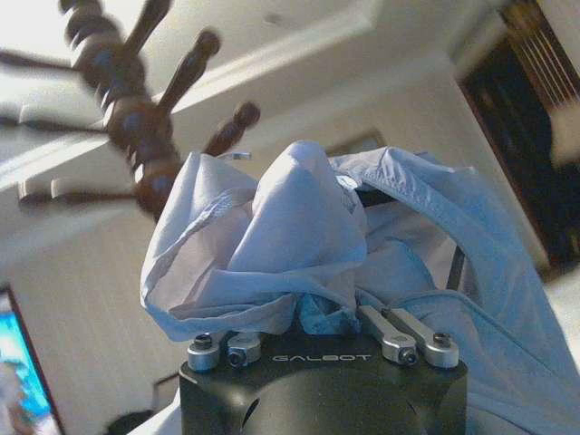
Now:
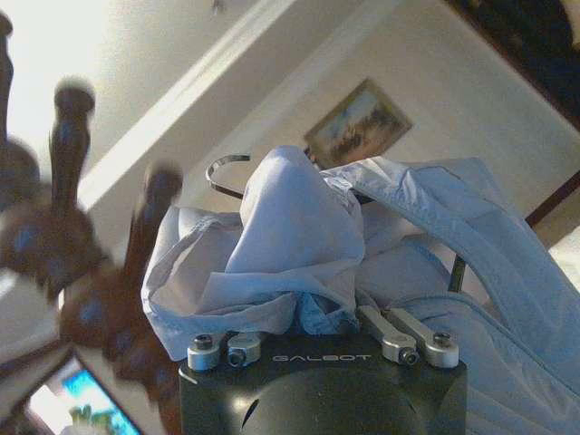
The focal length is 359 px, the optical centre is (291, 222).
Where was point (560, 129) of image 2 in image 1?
[523, 230]
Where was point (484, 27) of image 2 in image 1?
[487, 122]
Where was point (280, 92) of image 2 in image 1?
[297, 113]
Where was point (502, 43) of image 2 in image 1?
[497, 141]
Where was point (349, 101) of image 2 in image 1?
[354, 143]
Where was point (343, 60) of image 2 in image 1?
[361, 106]
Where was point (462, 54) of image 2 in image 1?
[462, 138]
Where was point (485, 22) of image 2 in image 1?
[489, 118]
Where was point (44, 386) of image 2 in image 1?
out of view
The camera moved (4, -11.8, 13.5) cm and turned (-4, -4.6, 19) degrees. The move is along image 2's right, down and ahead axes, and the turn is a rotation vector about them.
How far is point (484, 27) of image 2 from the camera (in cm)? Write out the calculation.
Same point in image 1: (487, 122)
Lens distortion: small
Without the rotation = (487, 122) rotated by (4, 4.6, -19) degrees = (480, 21)
Disparity in y = 21 − 27 = -6 px, too small to triangulate
Depth by eye ≈ 288.8 cm
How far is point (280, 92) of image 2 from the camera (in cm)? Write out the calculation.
Same point in image 1: (297, 113)
Lens distortion: small
Without the rotation = (297, 113) rotated by (4, 4.6, -19) degrees = (285, 85)
Disparity in y = 85 − 92 = -7 px, too small to triangulate
Depth by eye ≈ 315.9 cm
